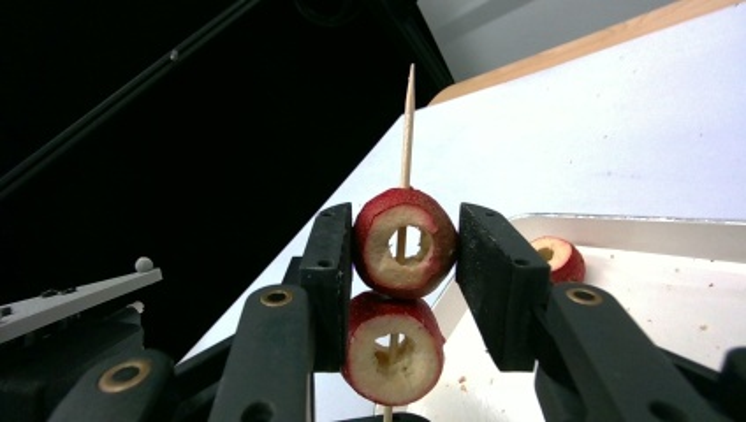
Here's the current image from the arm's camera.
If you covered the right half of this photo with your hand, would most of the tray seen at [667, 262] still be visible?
No
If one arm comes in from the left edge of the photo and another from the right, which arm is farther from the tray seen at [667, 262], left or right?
Left
